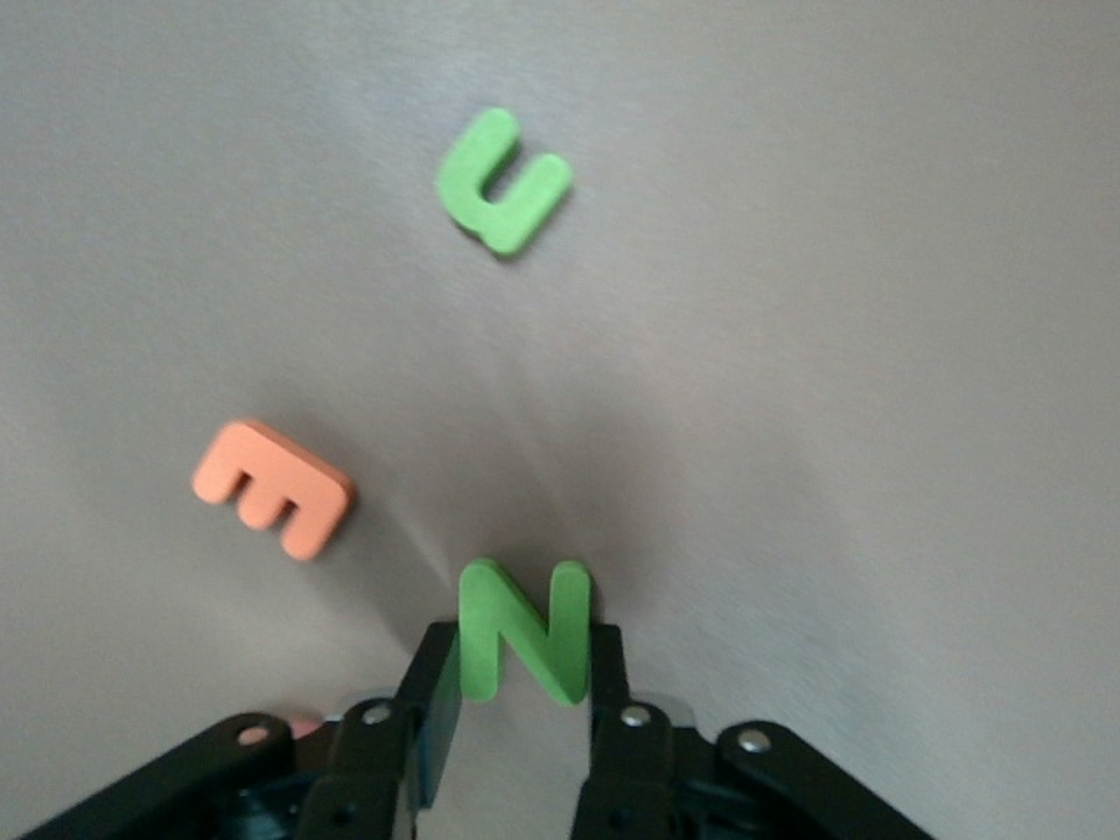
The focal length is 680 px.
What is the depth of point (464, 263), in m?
0.152
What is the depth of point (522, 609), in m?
0.154
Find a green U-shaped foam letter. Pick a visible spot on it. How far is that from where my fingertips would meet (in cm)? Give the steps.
Where the fingertips would meet: pixel (522, 683), depth ~ 16.4 cm
Green U-shaped foam letter: pixel (508, 223), depth ~ 14.4 cm
Ahead = object depth - fingertip depth = 14.4 - 16.4 = -2.0 cm
Right of the fingertips ~ -0.2 cm
Down from the fingertips ~ -10.6 cm
Straight-line distance = sqrt(ahead**2 + right**2 + down**2) = sqrt((-2.0)**2 + (-0.2)**2 + (-10.6)**2) = 10.8 cm
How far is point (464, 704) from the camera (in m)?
0.165
